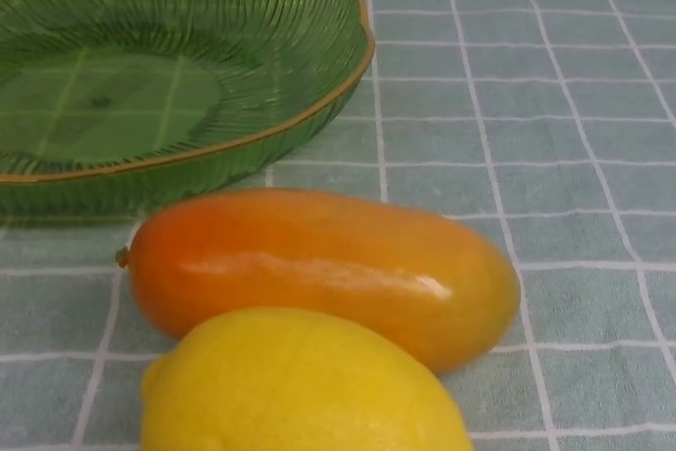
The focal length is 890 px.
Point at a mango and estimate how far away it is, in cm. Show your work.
Position in the image: (322, 271)
Edges: (129, 248), (518, 301)
Size in pixels = √((518 − 129)² + (301 − 248)²) = 393 px
Real size ≈ 11.8 cm
Distance = focal length × real size / size in pixels = 890 × 11.8 / 393 = 26.7 cm
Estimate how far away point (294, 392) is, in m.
0.205
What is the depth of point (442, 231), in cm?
27.5
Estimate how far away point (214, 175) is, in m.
0.346
